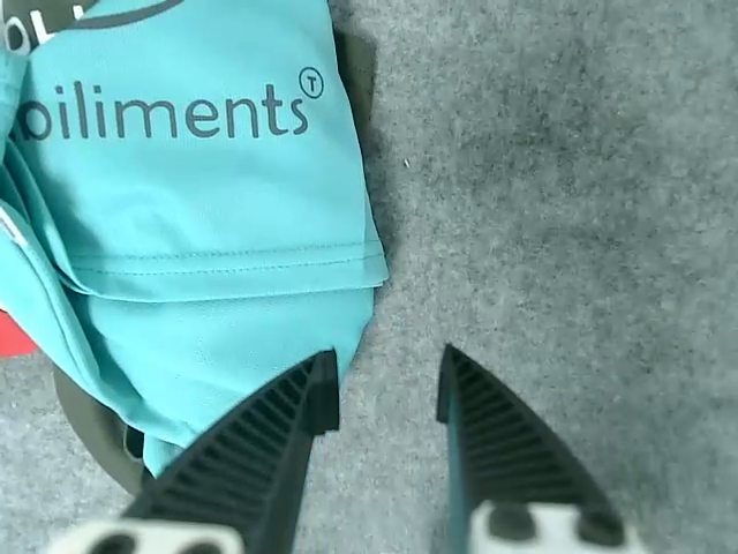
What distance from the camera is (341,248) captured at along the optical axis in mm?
205

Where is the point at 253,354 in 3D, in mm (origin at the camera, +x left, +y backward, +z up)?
(45, -204, -30)

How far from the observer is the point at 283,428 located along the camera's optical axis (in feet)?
0.34

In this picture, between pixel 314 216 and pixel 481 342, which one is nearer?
pixel 314 216

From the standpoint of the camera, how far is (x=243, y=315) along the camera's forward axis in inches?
7.84

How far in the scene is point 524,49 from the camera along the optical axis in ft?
0.77

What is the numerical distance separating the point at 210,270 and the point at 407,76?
4.93 inches

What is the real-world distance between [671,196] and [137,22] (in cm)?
22.8

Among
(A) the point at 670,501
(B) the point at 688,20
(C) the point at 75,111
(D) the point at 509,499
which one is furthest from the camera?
(A) the point at 670,501

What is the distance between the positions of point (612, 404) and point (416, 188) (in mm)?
139

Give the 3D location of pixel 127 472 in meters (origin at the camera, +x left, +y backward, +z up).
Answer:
(0.111, -0.243, -0.090)

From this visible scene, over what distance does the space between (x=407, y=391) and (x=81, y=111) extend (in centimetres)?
17.9

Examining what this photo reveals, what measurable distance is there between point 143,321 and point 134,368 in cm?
2.3

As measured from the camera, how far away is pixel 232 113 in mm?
187

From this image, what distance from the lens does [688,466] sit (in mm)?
251

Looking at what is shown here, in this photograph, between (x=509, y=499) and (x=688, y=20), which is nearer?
(x=509, y=499)

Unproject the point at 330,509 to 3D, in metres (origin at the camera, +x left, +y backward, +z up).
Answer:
(0.018, -0.262, -0.116)

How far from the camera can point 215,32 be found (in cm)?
18.0

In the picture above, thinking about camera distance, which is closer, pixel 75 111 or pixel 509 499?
pixel 509 499

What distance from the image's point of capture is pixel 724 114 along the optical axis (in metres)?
0.23

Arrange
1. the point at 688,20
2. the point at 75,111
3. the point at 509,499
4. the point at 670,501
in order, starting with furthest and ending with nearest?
the point at 670,501 > the point at 688,20 > the point at 75,111 > the point at 509,499

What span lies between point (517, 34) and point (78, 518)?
1.066 ft

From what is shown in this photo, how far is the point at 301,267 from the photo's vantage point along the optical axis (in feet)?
0.66
